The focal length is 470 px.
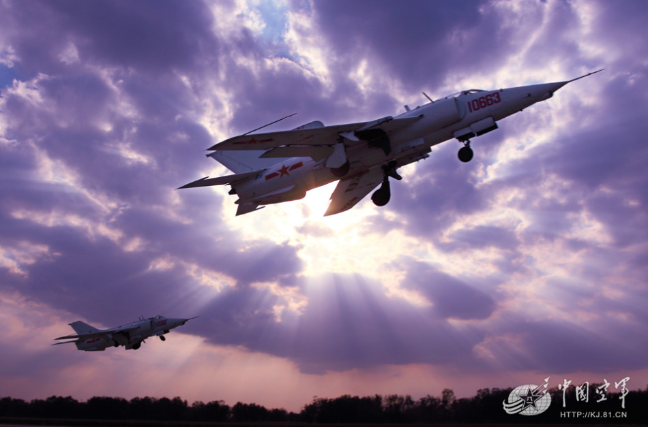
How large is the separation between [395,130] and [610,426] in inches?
807

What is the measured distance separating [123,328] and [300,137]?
48.2m

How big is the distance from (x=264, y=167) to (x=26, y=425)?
41838mm

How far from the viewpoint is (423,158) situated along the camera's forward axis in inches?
1076

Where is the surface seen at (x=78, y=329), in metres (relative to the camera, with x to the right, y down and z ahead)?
(-37.25, 17.67, 71.69)

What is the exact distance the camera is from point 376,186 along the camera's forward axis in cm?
3080

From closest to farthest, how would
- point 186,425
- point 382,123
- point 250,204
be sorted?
1. point 382,123
2. point 250,204
3. point 186,425

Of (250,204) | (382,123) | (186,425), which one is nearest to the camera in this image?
(382,123)

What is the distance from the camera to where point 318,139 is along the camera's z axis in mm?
24797

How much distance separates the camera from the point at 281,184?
1085 inches

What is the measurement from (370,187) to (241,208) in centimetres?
841

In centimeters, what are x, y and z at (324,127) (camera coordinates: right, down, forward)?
(2, -441, 2427)

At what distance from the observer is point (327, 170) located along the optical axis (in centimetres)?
2658

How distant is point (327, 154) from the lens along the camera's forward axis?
85.0 ft

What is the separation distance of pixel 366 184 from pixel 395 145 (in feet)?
19.5

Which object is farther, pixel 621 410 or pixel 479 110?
pixel 621 410

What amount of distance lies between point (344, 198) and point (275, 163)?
5.77 metres

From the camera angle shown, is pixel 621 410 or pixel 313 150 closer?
pixel 313 150

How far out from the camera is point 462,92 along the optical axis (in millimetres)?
24969

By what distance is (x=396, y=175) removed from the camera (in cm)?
2858

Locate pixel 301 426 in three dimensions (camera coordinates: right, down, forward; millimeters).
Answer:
(-1492, 13936, 30891)

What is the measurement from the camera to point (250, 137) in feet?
74.0
